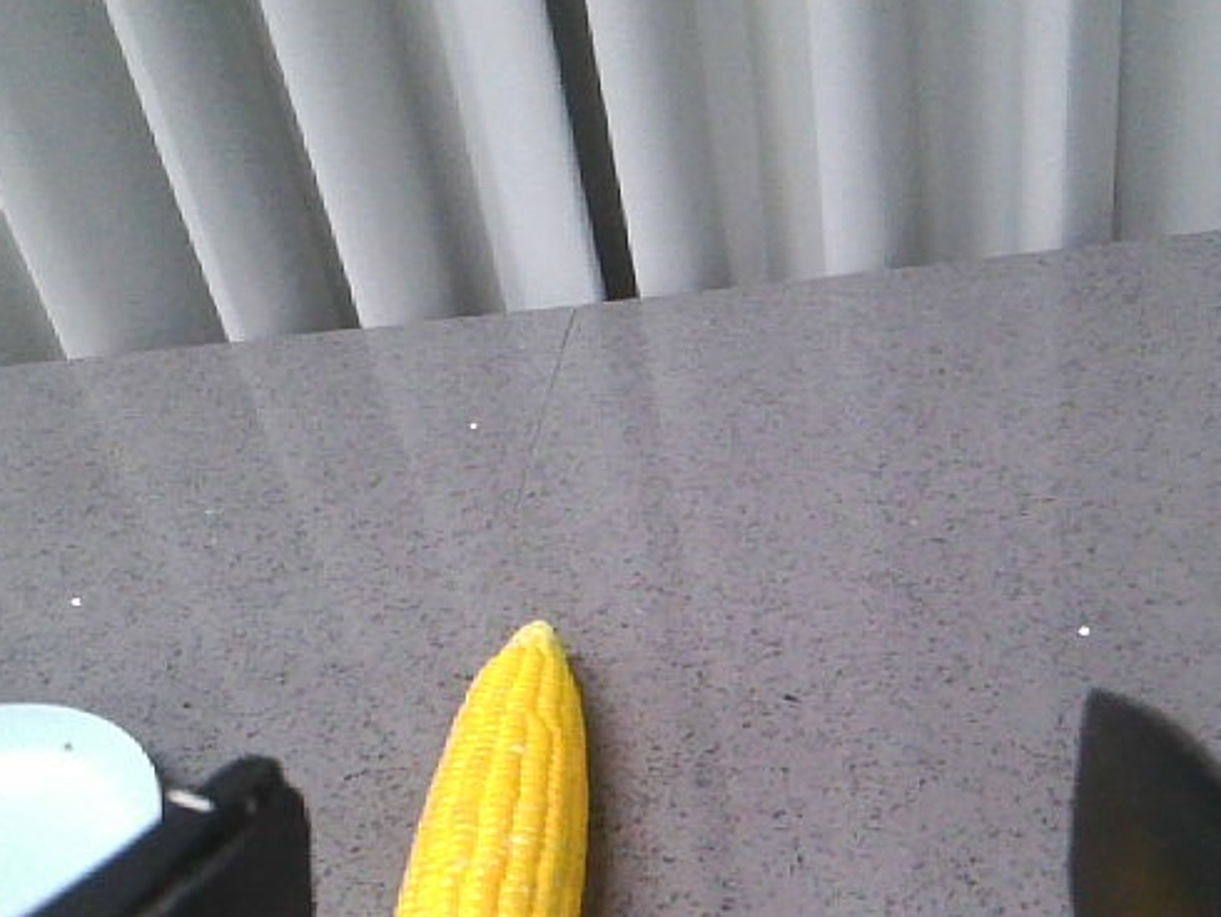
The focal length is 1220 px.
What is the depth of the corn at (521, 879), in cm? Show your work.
Actual span ≈ 5.0 cm
Edges: (406, 865), (586, 887)
Span in pixels = sqrt((586 - 406)^2 + (887 - 865)^2) = 181 px
Depth = focal length * actual span / span in pixels = 1220 * 5.0 / 181 = 33.7 cm
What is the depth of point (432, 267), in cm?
78.2
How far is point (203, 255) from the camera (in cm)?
75.3
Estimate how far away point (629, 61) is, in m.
0.694
